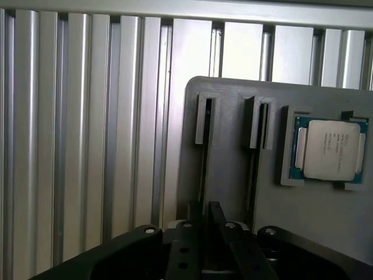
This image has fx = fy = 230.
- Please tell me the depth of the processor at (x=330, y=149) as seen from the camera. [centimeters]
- Roughly 16.1 centimeters from the viewpoint.
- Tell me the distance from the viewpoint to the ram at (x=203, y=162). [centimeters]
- Roughly 17.2 centimeters.
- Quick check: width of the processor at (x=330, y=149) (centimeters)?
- That'd be about 5.1 centimeters.
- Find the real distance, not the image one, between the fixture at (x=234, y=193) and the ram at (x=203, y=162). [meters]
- That's roughly 0.034 meters.
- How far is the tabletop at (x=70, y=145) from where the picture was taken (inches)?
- About 7.2 inches from the camera.
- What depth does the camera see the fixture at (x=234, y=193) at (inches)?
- It's roughly 6.9 inches from the lens.
